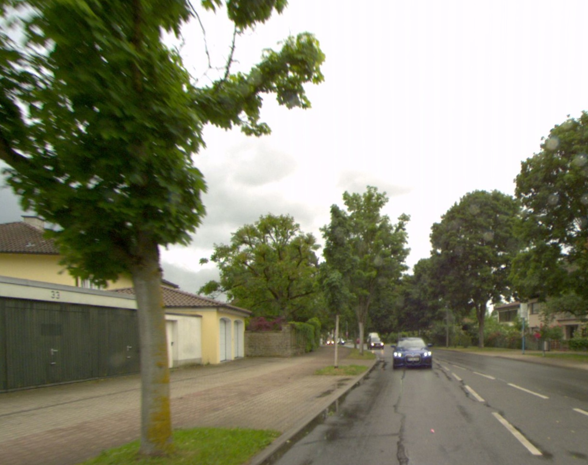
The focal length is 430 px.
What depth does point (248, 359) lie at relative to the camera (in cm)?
2569

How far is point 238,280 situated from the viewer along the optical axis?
36.4 metres

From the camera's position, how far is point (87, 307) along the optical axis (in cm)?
1503

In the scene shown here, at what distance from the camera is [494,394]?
9.80 m

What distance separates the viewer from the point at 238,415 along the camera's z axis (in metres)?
9.06

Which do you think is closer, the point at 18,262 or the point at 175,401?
the point at 175,401

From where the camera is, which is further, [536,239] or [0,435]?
[536,239]

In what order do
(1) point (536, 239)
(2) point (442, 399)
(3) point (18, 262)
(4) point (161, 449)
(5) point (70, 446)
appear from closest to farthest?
(4) point (161, 449) → (5) point (70, 446) → (2) point (442, 399) → (1) point (536, 239) → (3) point (18, 262)

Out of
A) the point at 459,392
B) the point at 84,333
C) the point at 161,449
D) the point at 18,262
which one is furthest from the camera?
the point at 18,262

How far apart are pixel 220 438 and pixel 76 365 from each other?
9228 millimetres

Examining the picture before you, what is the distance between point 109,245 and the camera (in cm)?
564

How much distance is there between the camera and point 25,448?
6.93 metres

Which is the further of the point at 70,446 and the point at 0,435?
the point at 0,435

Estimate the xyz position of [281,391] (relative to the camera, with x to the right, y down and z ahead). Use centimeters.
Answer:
(-35, 454, 1257)

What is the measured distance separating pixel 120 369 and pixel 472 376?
40.1 feet

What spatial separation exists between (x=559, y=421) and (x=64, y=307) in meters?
13.5

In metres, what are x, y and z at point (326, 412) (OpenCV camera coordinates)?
(0.66, 3.83, 9.08)

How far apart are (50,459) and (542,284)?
63.0 feet

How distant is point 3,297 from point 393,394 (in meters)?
9.73

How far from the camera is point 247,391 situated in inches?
493

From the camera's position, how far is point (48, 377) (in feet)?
43.7

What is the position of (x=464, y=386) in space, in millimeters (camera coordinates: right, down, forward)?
(5059, 4468, 11780)

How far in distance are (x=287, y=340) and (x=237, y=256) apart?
7.31 metres
